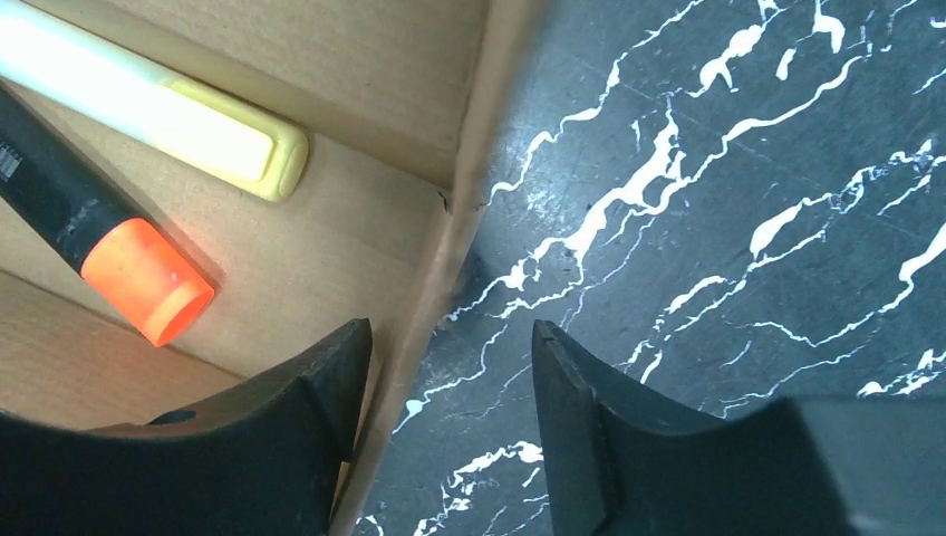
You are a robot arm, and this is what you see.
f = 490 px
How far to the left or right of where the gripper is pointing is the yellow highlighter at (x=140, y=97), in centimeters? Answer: left by 9.1 cm
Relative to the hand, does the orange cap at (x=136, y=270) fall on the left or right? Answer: left
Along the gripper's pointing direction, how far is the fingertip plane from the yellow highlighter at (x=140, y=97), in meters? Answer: 0.050 m
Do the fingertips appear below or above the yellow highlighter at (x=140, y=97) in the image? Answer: below
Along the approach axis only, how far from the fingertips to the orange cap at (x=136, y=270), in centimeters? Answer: 1.5 cm
